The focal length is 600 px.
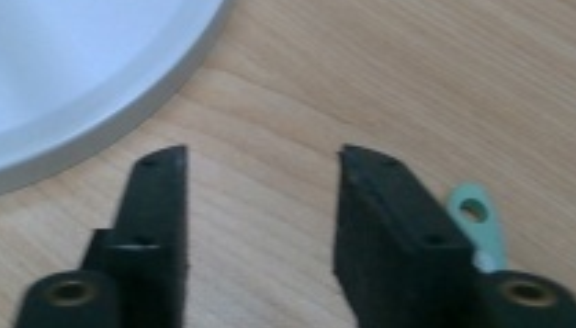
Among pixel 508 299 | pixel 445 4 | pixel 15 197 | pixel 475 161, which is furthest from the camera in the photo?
pixel 445 4

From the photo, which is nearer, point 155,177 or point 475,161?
point 155,177

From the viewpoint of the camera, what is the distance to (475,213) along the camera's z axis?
6.69 inches

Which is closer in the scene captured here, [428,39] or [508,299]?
[508,299]

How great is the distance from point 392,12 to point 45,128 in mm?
118

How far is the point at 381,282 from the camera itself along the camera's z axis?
0.08m

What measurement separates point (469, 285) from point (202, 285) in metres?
0.09

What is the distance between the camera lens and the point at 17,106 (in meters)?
0.16

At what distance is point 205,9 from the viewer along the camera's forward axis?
0.18m

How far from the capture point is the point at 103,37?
17.7cm

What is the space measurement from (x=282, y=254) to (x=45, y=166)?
0.07 metres

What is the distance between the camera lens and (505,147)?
0.604 ft

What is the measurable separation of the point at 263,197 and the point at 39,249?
0.06m

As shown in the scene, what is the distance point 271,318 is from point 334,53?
8.7 centimetres

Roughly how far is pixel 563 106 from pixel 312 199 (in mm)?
85

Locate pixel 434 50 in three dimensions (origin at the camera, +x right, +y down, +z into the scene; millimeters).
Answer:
(46, -36, 199)

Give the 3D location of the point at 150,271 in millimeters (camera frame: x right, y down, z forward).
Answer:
(-17, 13, 73)

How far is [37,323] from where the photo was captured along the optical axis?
6.1 centimetres

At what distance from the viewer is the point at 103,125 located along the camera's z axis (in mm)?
164

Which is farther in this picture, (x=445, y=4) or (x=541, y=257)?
(x=445, y=4)

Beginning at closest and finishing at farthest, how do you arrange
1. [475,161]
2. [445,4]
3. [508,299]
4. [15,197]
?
[508,299], [15,197], [475,161], [445,4]

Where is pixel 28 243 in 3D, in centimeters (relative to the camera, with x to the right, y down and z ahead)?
(-7.0, 2.2, 15.4)

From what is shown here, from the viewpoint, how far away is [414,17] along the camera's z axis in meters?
0.20
